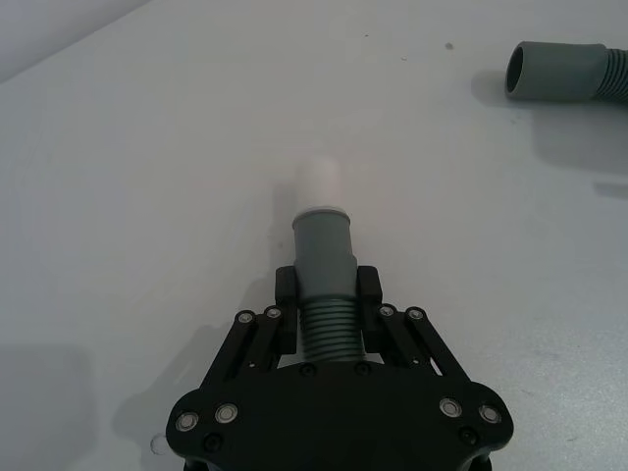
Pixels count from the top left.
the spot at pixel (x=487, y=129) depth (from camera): 0.217 m.
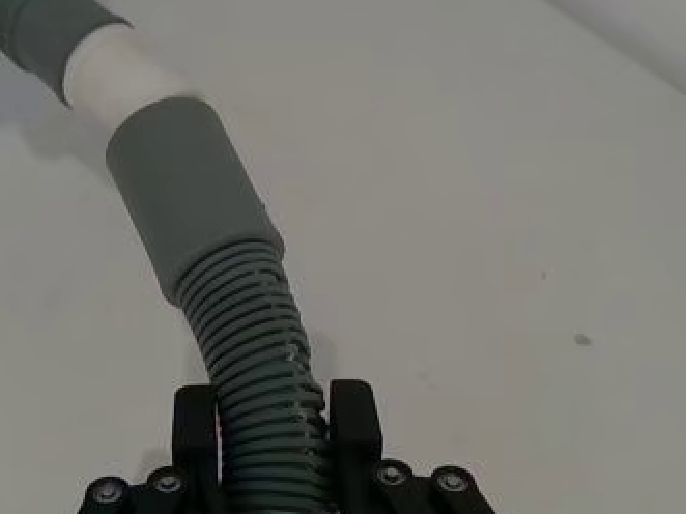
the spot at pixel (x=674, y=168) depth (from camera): 0.321 m.
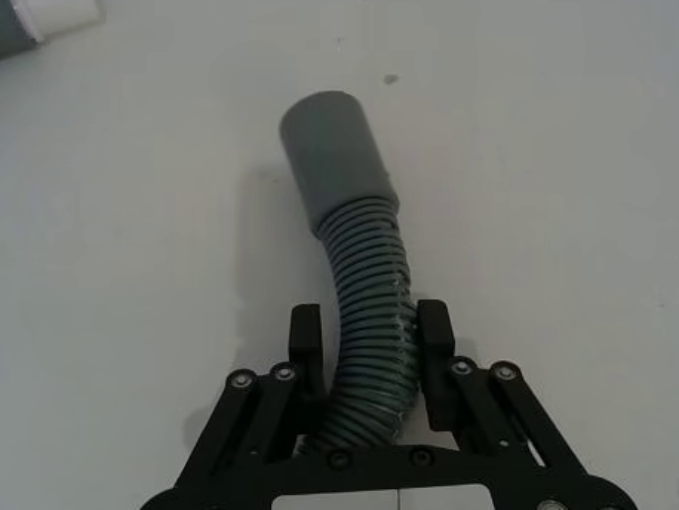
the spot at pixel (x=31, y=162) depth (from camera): 0.193 m.
